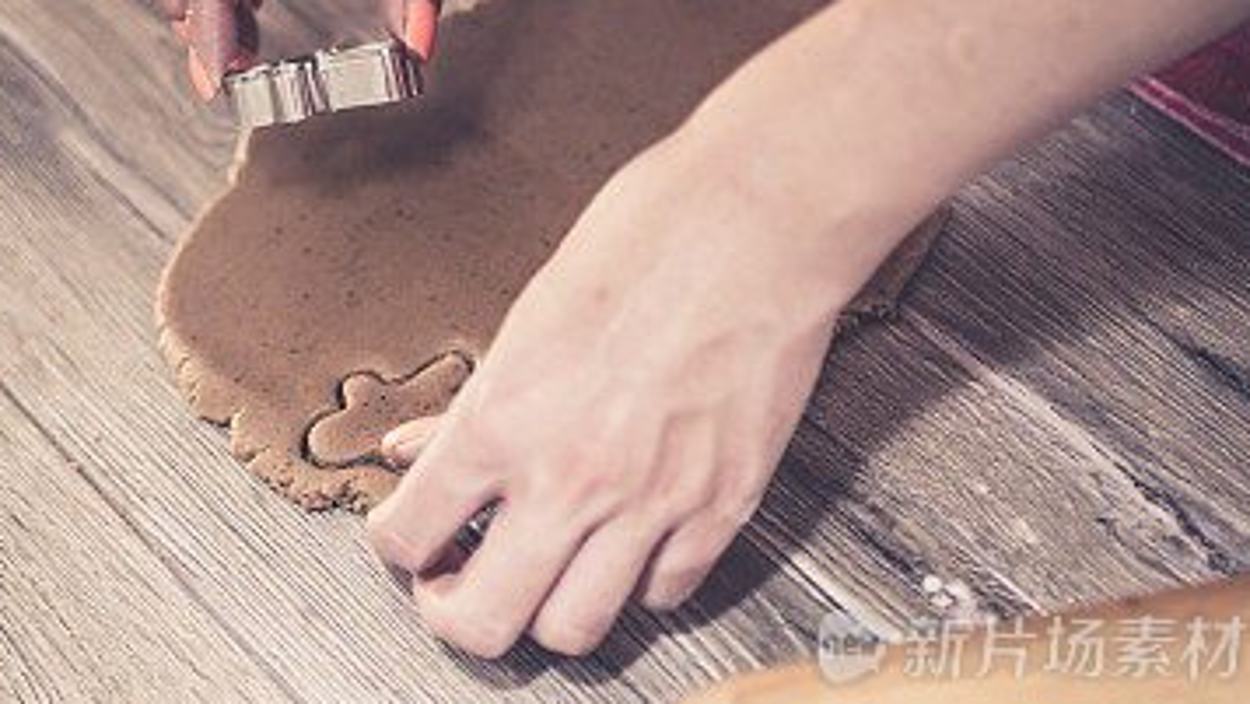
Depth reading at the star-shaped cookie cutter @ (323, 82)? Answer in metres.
Roughly 0.621 m

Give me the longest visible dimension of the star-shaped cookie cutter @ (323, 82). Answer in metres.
Roughly 0.055 m

